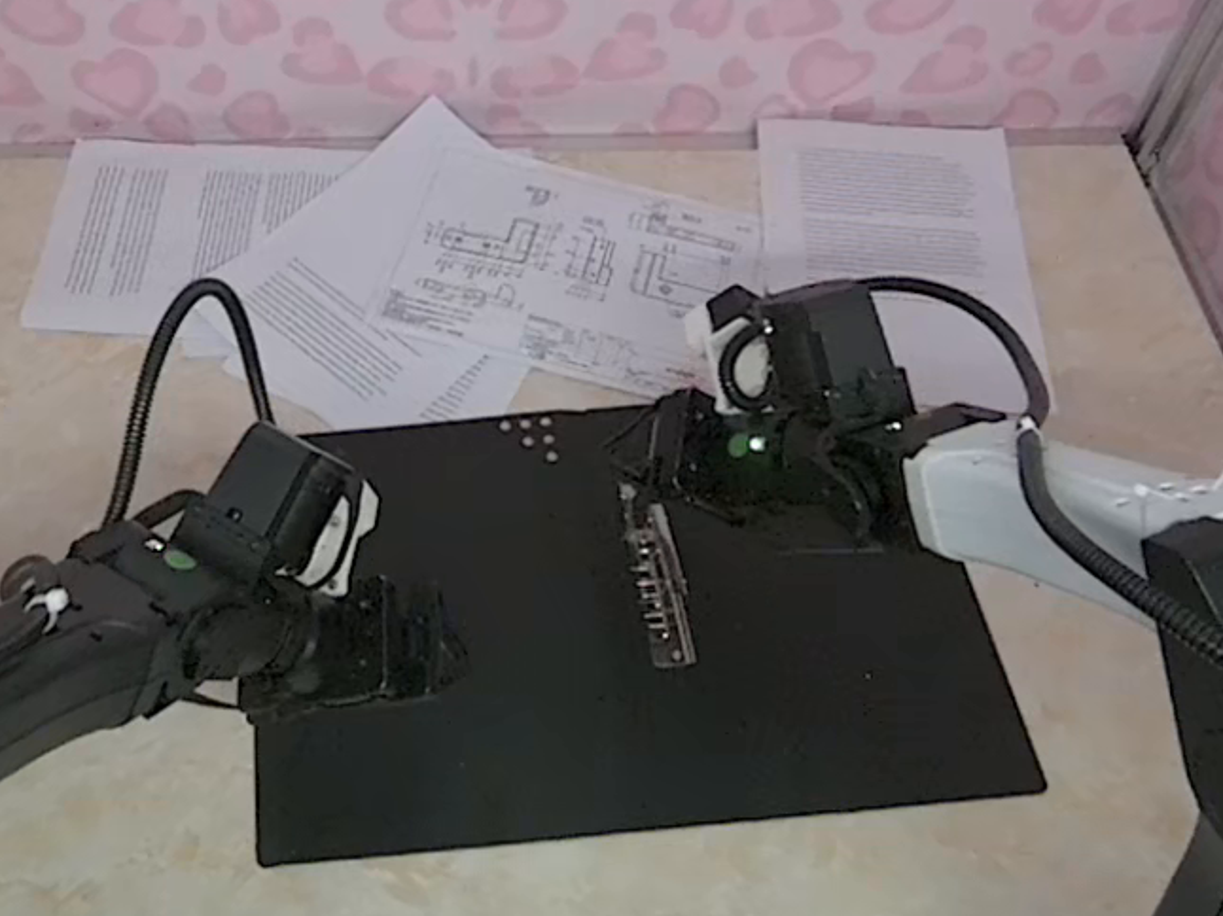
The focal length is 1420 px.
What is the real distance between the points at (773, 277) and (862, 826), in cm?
43.1
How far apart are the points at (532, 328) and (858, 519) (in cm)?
40.6
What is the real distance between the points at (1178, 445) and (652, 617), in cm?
44.7
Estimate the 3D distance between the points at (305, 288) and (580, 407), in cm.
24.1
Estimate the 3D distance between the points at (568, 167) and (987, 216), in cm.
34.9
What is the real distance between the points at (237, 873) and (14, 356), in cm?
43.7
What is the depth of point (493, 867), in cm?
84.9
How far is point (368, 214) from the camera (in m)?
1.18
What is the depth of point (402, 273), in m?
1.14
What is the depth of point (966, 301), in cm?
86.5
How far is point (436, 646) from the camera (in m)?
0.78
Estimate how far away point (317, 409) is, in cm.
106.0
